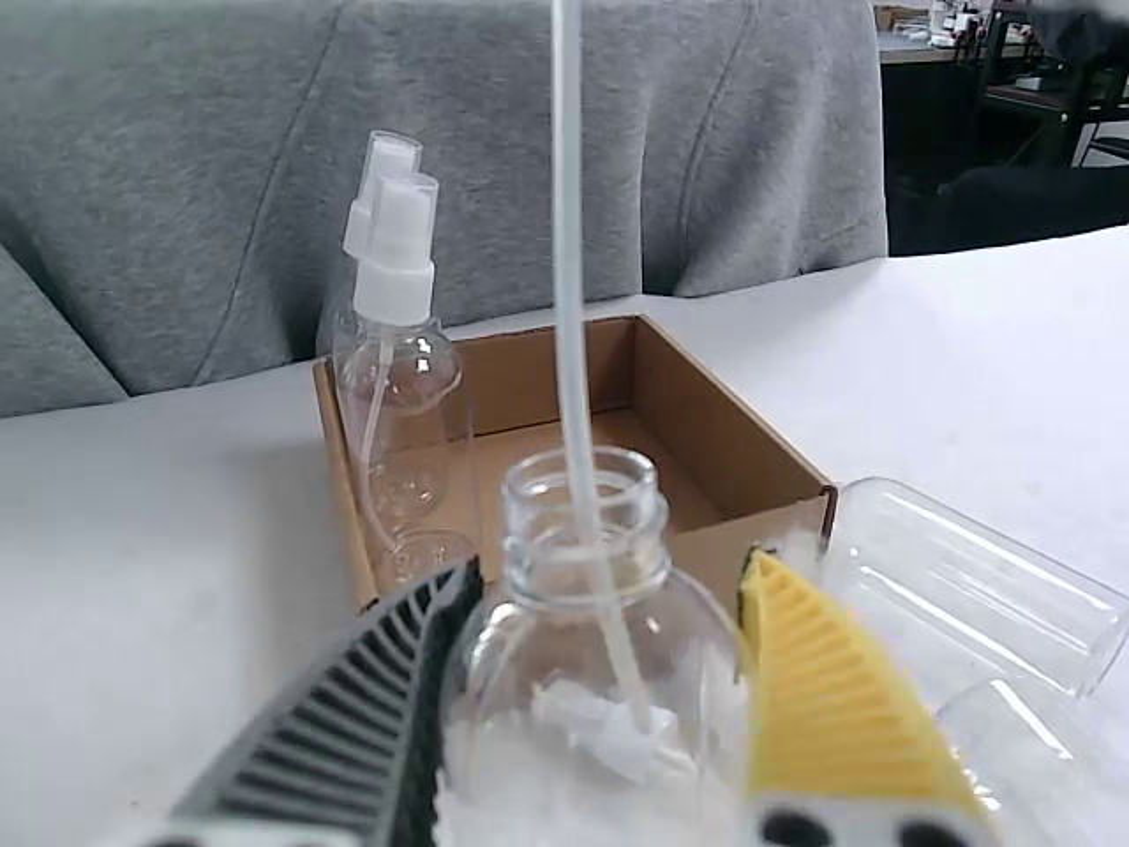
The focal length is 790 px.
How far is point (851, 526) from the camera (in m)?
0.313
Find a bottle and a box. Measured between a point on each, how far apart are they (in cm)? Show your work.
Bottle: at (551, 763), depth ≈ 9.1 cm
Box: at (734, 480), depth ≈ 31.9 cm
Offset in the image plane ≈ 7.1 cm
Depth offset = 31.9 − 9.1 = 22.8 cm
Distance = √(offset in the image plane² + depth offset²) = √(7.1² + 22.8²) = 23.9 cm
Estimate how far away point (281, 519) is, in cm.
32.7
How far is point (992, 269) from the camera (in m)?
0.544
